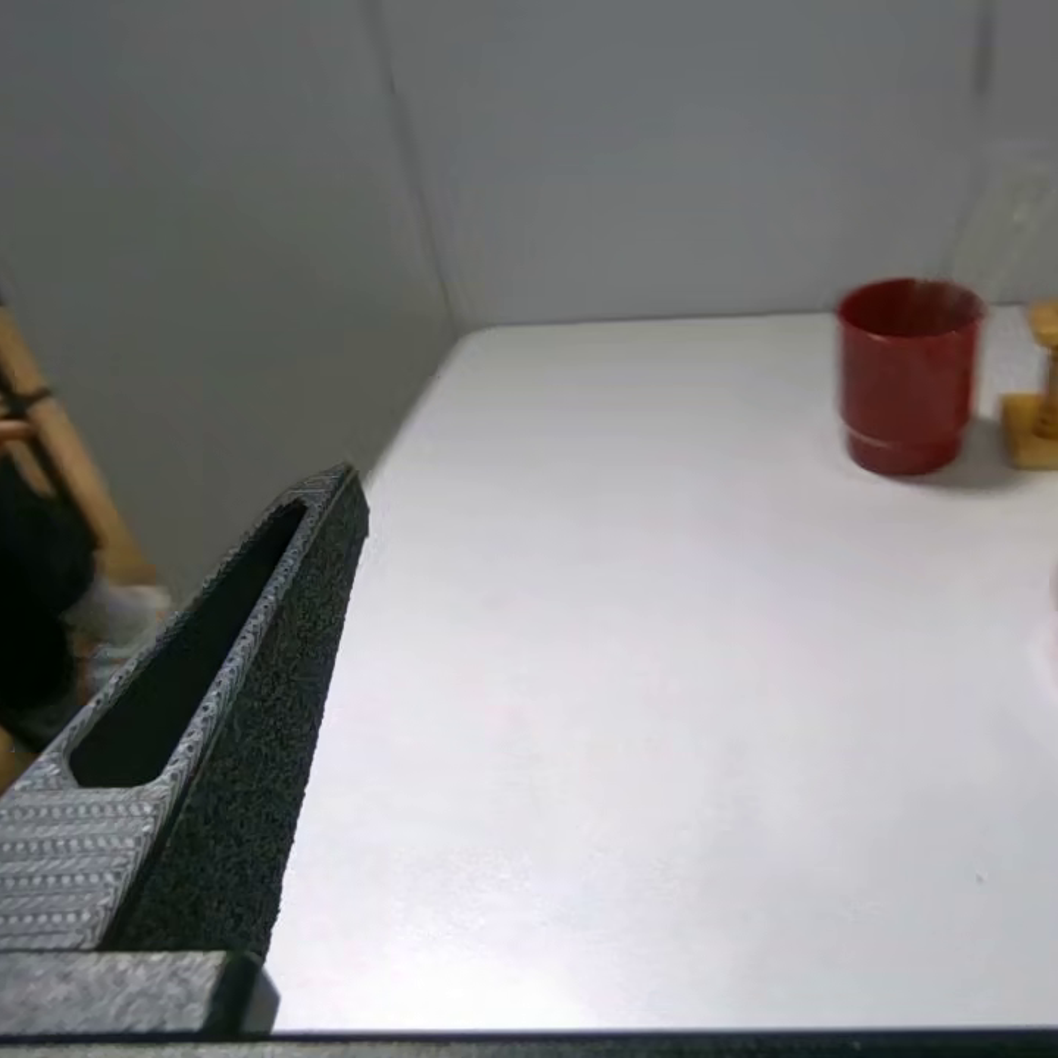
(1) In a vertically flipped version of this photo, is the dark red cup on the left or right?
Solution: Right.
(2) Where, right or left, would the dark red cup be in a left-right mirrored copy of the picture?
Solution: Left.
